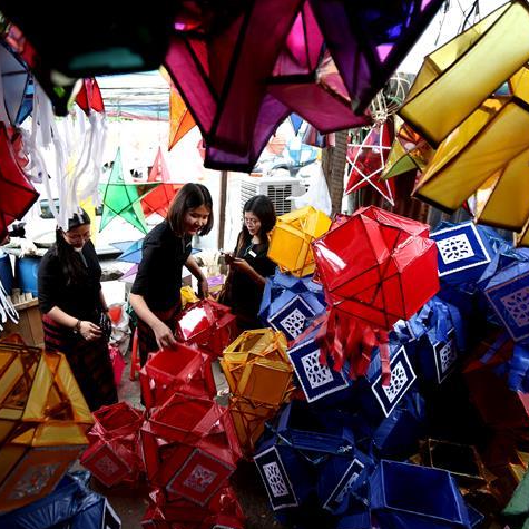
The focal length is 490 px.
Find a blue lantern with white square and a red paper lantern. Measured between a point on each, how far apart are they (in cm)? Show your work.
Blue lantern with white square: at (316, 370), depth ≈ 194.1 cm
Red paper lantern: at (372, 282), depth ≈ 154.1 cm
Difference across the image ≈ 37.8 cm
Depth difference = 194.1 − 154.1 = 40.0 cm
Straight-line distance = √(difference across the image² + depth difference²) = √(37.8² + 40.0²) = 55.0 cm
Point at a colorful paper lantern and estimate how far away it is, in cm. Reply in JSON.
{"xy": [232, 74], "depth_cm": 84.8}
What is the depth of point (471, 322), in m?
2.425
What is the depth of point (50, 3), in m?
0.683
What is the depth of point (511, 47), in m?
0.940
